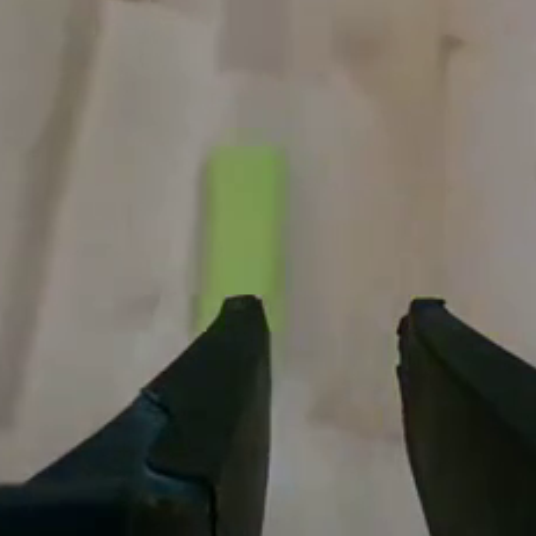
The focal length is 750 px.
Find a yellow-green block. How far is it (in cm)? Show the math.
Location: (244, 170)
Edge pixels: (205, 238), (282, 240)
Size in pixels = √((282 − 205)² + (240 − 238)²) = 77 px
True size ≈ 2.4 cm
Distance from the camera = focal length × true size ÷ size in pixels = 750 × 2.4 ÷ 77 = 23.4 cm
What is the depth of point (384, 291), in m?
0.258
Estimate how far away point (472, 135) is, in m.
0.288
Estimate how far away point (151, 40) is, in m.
0.274
